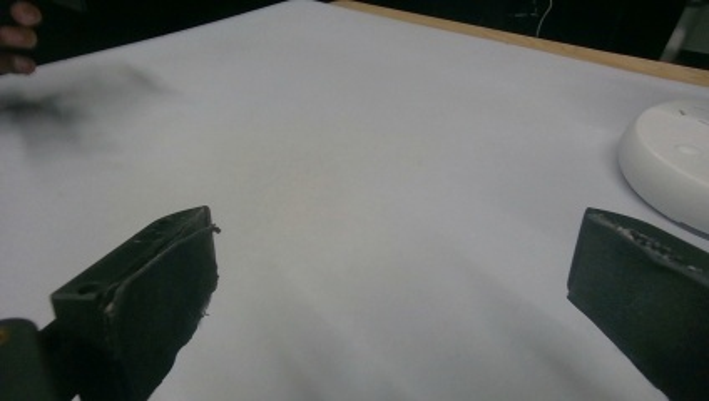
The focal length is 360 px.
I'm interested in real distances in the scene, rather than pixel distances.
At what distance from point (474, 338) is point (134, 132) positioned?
1.017ft

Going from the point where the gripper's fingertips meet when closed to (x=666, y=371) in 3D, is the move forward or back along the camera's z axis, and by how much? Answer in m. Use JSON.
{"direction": "back", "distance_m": 0.048}

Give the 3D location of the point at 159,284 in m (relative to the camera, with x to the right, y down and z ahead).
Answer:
(-0.035, 0.015, 0.065)

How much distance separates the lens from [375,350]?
0.506 ft

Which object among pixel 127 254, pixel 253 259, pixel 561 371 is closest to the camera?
pixel 127 254

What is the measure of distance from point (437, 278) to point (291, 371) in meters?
0.080

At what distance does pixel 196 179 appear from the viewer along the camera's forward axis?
255 millimetres

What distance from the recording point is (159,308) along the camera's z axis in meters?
0.065

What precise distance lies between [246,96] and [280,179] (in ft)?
0.480

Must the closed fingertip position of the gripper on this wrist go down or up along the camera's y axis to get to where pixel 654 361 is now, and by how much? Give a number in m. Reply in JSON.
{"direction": "down", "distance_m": 0.023}

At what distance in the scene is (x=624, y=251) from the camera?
0.235 ft

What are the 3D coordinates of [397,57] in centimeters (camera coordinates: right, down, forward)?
(4.8, -15.9, 40.3)

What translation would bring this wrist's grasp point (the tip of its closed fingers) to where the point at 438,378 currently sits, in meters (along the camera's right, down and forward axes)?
(0.025, 0.064, 0.031)

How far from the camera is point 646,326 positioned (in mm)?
68

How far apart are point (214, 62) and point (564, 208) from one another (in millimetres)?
395

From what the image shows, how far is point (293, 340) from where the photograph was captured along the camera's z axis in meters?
0.160

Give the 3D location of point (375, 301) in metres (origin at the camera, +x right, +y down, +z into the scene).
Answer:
(0.010, 0.048, 0.172)

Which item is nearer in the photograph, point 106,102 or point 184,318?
point 184,318

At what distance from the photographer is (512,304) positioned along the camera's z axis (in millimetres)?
166

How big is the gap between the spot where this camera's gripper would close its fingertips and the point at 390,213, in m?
0.105

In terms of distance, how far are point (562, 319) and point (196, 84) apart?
0.383 metres

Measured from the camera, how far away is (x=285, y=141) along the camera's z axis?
0.286m

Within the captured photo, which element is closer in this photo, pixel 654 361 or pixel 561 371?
pixel 654 361

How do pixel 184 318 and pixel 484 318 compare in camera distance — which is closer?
pixel 184 318

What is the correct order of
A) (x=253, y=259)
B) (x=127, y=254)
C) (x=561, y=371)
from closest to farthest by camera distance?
(x=127, y=254) → (x=561, y=371) → (x=253, y=259)

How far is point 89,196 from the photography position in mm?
249

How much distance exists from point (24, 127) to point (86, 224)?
18.6 centimetres
